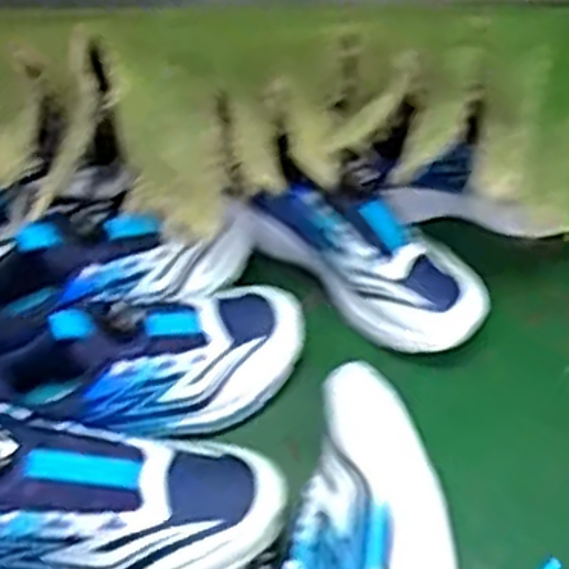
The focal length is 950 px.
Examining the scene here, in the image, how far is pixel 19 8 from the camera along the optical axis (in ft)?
1.915

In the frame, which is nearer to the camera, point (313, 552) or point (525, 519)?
point (313, 552)

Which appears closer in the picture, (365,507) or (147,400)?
(365,507)

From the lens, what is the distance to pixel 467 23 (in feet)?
1.906

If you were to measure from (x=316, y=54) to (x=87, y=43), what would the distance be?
0.483 ft

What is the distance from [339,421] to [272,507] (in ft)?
0.222

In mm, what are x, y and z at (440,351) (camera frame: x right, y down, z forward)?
(117, 49, 710)

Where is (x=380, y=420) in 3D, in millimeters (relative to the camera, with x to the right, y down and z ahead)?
(62, 86, 613)

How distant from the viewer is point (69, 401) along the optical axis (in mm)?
616

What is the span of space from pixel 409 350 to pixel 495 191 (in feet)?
0.437

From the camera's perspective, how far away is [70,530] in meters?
0.567

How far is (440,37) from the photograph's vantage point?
58.2cm

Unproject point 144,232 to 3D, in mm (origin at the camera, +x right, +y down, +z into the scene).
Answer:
(-101, -38, 689)

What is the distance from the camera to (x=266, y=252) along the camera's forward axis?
760 mm

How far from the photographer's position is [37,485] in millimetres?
557

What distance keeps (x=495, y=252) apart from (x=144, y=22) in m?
0.336

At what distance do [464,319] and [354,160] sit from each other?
0.467 feet

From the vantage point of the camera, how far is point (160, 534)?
0.582 metres

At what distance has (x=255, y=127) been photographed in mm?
649

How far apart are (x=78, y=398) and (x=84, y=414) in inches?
0.47
